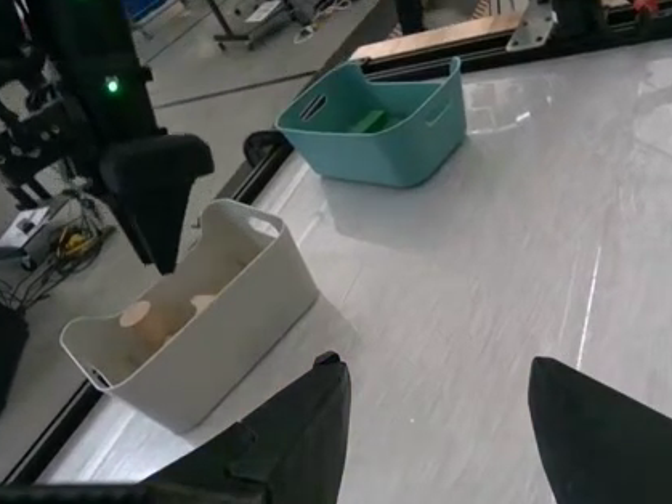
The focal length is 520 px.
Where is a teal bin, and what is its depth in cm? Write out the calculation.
Pixel: (369, 151)
Edges: (279, 129), (465, 121)
Size in the image = sqrt((465 - 279)^2 + (129 - 121)^2) = 186 px
Physical size ≈ 20.7 cm
Distance = focal length * physical size / size in the image = 520 * 20.7 / 186 = 57.9 cm
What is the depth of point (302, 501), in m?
0.07
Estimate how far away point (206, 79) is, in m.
4.11
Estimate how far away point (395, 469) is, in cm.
34.3
